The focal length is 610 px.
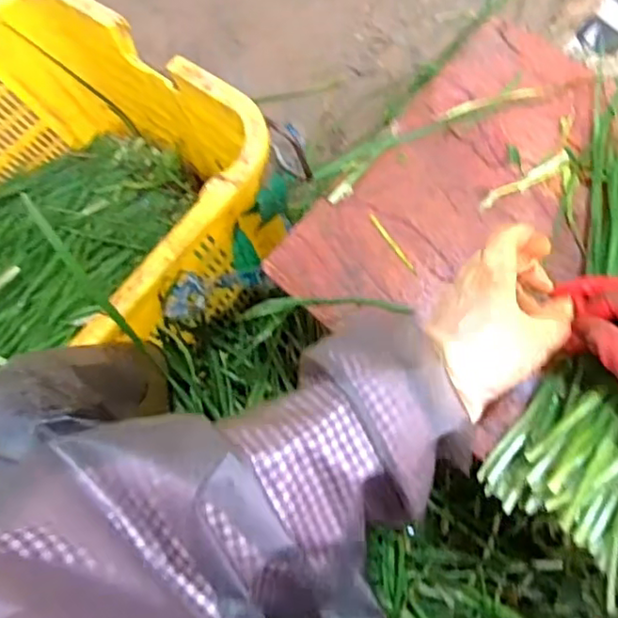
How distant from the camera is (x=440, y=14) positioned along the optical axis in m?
1.109

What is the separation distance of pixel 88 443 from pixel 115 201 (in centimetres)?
70.7

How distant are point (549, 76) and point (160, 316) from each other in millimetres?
494

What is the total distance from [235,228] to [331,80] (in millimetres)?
500

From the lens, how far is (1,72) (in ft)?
2.760

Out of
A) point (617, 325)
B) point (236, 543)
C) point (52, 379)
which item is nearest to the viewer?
point (236, 543)

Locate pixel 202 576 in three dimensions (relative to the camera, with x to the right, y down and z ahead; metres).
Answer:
(-0.051, 0.127, 0.343)

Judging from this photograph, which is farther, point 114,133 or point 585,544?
point 114,133

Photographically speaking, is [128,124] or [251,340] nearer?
[251,340]

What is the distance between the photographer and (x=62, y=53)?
883 mm

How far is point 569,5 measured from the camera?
1010 mm

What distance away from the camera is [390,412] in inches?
14.80

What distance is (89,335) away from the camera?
2.025 ft

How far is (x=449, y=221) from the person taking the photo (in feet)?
1.874

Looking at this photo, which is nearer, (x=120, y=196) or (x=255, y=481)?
(x=255, y=481)

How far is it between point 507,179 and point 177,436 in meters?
0.392

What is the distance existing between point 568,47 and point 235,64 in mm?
616

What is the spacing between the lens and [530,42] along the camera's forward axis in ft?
1.986

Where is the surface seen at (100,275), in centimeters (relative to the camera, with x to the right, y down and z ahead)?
(-30.4, -6.0, 91.7)

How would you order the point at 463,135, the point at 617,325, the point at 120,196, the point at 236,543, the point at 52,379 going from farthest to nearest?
the point at 120,196 → the point at 463,135 → the point at 52,379 → the point at 617,325 → the point at 236,543

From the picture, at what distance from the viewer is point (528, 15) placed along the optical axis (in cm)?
104.2

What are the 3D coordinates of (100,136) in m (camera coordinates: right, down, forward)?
(-0.361, -0.305, 1.033)

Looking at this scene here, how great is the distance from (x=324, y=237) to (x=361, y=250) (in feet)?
0.124
